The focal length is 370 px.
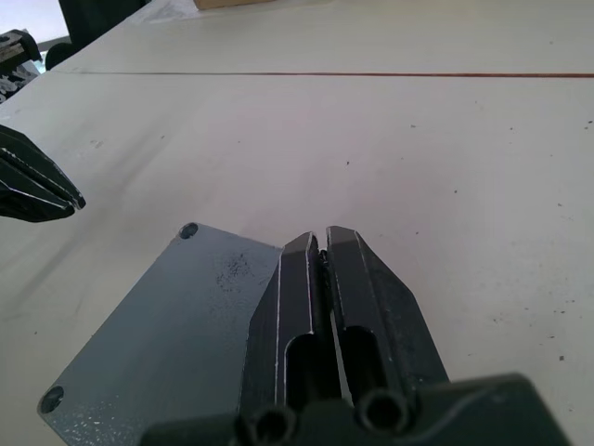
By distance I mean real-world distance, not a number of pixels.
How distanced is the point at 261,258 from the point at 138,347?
0.145 ft

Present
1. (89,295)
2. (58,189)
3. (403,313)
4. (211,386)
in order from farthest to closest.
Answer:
(89,295) → (58,189) → (211,386) → (403,313)

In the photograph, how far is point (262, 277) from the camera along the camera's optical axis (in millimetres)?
109

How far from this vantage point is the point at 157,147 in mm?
294

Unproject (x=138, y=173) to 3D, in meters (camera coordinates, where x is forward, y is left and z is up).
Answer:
(0.273, 0.122, 0.040)

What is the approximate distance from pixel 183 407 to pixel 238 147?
0.641 feet

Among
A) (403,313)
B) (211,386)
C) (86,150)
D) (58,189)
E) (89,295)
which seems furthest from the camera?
(86,150)

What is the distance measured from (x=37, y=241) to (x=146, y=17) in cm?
50.9

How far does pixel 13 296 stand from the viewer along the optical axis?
21.1 centimetres

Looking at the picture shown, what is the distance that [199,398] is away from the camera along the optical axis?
3.62 inches

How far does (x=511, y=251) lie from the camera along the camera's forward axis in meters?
0.14

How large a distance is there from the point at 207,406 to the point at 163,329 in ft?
0.09

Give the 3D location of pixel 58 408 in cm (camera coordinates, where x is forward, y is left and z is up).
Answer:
(9.6, 6.5, -4.9)

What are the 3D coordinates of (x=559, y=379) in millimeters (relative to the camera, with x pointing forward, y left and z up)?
(112, -82, -48)

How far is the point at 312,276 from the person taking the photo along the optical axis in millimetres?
86

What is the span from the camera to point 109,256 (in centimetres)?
22.0

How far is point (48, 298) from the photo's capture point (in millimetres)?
206

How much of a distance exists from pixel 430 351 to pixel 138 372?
7.9 cm

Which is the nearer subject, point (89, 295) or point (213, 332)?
point (213, 332)

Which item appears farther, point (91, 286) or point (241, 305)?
point (91, 286)

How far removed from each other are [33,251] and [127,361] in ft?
0.61

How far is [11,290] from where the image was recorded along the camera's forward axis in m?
0.21

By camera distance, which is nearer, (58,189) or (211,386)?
(211,386)
